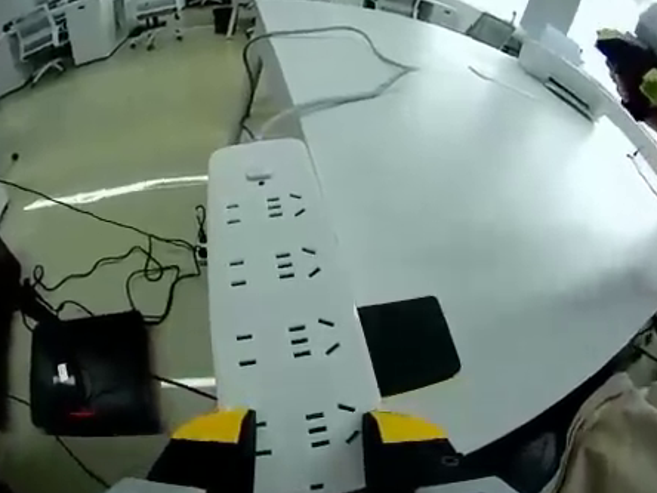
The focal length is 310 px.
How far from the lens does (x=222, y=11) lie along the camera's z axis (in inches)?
102.85

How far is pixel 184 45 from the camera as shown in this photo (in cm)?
240.6

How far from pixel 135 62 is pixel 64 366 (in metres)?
2.70

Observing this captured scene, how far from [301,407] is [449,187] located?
21.7 centimetres

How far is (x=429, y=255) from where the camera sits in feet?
0.67

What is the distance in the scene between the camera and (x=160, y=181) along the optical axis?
120.9cm

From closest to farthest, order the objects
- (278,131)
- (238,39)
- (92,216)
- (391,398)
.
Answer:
(391,398) → (278,131) → (92,216) → (238,39)

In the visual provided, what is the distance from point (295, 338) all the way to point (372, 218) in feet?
0.35

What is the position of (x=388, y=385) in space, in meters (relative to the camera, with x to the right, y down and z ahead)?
(0.031, 0.070, 0.144)

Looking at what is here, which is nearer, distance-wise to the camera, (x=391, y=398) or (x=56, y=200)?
(x=391, y=398)

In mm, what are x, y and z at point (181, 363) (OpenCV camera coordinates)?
(-430, 340, 791)

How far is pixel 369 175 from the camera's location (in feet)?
0.79

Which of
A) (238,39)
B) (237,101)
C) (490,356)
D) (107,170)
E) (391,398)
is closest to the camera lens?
(391,398)

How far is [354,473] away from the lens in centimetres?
10.5

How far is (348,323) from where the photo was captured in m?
0.15

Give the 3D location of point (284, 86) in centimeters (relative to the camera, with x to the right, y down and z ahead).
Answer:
(-4.8, -18.9, 33.0)

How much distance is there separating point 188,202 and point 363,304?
116.8cm

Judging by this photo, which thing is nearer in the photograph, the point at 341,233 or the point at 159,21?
the point at 341,233

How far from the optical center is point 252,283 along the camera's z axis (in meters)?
0.15

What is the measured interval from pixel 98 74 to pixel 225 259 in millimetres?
3099

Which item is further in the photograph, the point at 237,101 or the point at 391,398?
the point at 237,101

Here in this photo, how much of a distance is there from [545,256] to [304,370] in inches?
9.37

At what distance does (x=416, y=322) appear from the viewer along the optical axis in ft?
0.56
